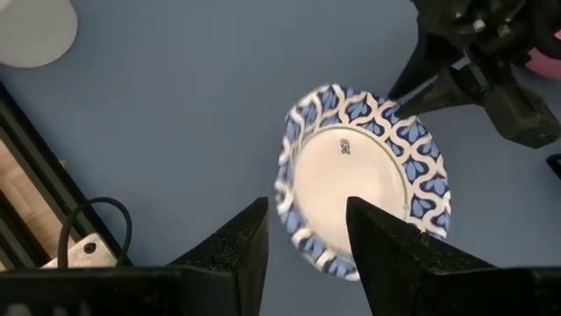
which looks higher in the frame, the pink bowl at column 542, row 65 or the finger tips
the pink bowl at column 542, row 65
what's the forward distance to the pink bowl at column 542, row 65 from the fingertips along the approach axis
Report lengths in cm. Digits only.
24.1
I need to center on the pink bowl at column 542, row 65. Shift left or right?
right
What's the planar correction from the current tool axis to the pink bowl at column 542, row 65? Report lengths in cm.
28.3 right, 4.7 up
